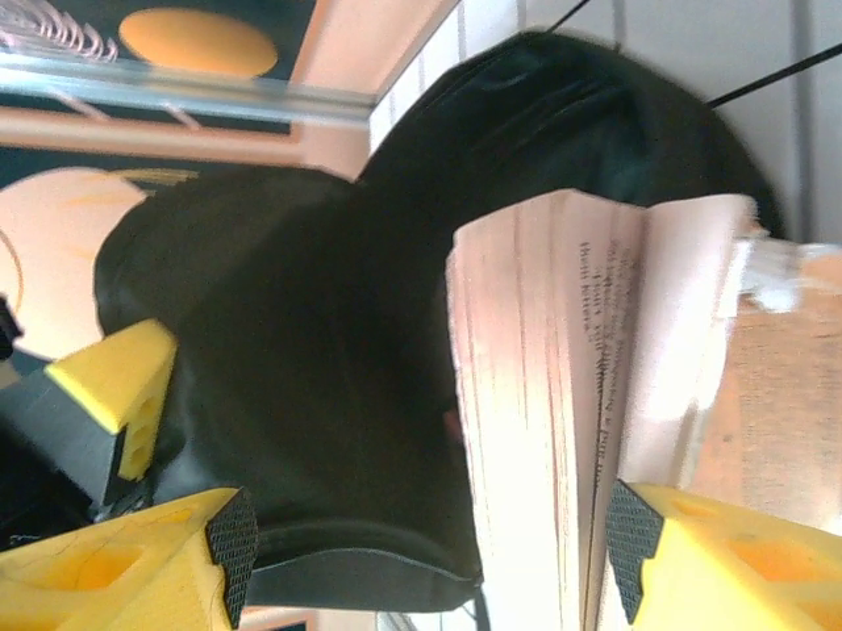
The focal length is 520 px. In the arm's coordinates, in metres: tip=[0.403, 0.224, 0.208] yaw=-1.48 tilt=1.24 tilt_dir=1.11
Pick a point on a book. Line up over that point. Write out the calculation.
Book: pixel (597, 404)
Going straight down, the gripper lands at: (671, 477)
Error right in the image ≈ -0.009 m
Error up in the image ≈ 0.016 m
Image right, in the arm's axes = (cos(yaw), sin(yaw)) = (cos(-1.48), sin(-1.48)) = (0.091, -0.996)
Image up, in the arm's axes = (-sin(yaw), cos(yaw)) = (0.996, 0.091)
Move = error right × image right + error up × image up = -0.009 × (0.091, -0.996) + 0.016 × (0.996, 0.091) = (0.015, 0.010) m
Goal = tip + move = (0.403, 0.224) + (0.015, 0.010) = (0.418, 0.234) m
Length of the move = √(0.015² + 0.010²) = 0.018 m
Lined up before moving (within 0.02 m)? 0.018 < 0.02, so yes
